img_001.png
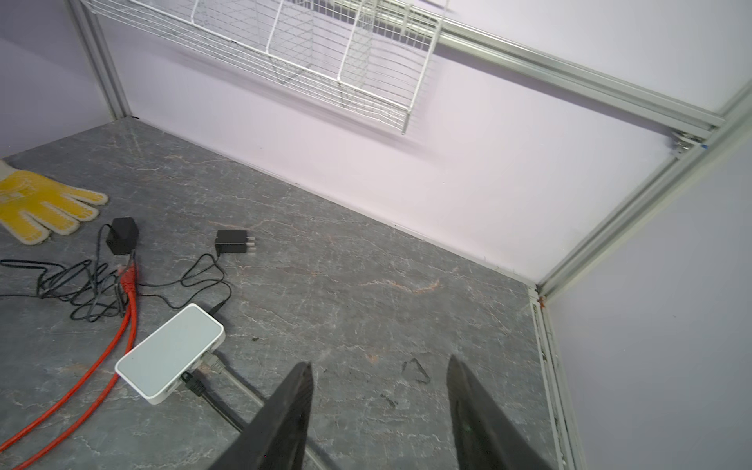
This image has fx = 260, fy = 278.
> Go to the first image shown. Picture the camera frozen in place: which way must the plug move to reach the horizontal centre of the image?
right
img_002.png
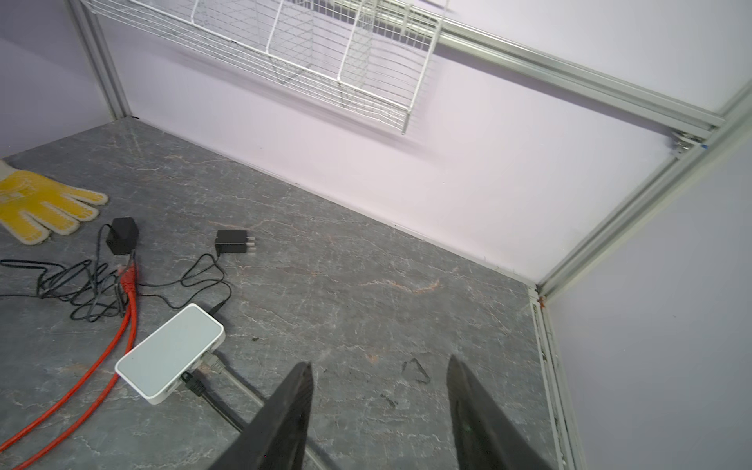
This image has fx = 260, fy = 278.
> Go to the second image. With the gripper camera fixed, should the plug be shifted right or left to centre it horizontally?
right
